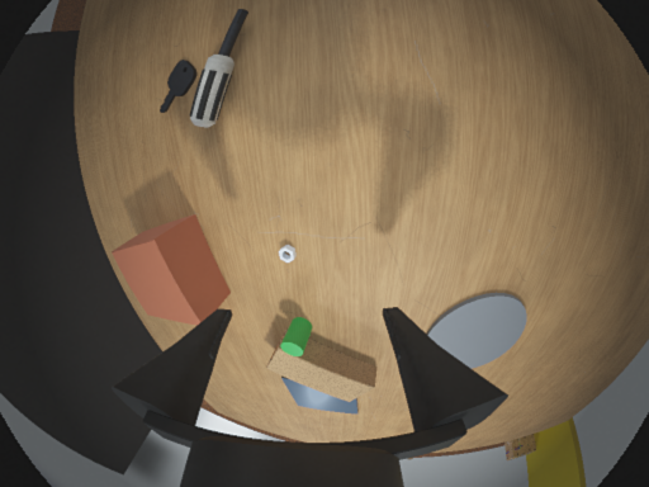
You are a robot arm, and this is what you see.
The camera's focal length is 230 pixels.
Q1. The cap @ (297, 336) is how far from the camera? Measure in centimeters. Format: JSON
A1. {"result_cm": 16.0}

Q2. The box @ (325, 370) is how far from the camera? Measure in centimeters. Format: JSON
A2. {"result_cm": 16.9}

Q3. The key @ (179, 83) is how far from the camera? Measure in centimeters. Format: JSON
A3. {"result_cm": 10.4}

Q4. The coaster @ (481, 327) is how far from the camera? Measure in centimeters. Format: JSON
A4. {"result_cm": 13.9}

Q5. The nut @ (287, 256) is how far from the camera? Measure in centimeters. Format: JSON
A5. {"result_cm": 15.0}

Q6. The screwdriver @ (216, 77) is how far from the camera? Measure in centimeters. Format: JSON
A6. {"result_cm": 9.1}

